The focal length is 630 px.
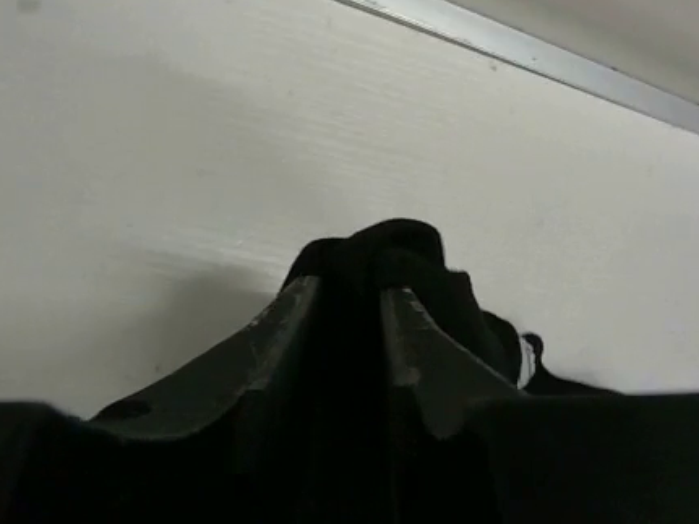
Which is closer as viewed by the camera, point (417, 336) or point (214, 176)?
point (417, 336)

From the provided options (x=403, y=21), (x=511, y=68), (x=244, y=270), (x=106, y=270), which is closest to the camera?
(x=106, y=270)

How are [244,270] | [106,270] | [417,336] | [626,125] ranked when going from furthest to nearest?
1. [626,125]
2. [244,270]
3. [106,270]
4. [417,336]

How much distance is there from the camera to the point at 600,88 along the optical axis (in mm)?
352

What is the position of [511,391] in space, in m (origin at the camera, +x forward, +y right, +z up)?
(0.083, 0.021, -0.017)

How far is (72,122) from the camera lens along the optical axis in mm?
237

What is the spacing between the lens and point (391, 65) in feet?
0.97

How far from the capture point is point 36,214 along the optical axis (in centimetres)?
23.0

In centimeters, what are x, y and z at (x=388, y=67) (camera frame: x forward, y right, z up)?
(29.6, 1.9, 9.3)

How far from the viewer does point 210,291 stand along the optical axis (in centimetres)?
25.2

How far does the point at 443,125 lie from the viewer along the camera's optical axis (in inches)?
12.00

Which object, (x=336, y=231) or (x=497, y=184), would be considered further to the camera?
(x=497, y=184)

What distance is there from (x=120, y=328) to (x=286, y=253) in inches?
2.78

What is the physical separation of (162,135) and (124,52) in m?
0.04

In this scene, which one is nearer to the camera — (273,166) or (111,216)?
(111,216)

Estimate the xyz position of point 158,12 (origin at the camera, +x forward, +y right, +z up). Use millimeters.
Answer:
(255, -78, 102)

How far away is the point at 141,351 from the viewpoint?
9.45 inches

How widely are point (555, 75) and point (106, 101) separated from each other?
23.2 cm

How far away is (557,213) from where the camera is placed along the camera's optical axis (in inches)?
12.92

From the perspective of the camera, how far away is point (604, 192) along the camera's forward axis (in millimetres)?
343

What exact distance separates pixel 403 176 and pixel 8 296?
0.17 metres

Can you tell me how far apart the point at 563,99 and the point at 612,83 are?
0.04 meters

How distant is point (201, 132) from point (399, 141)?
3.61 inches
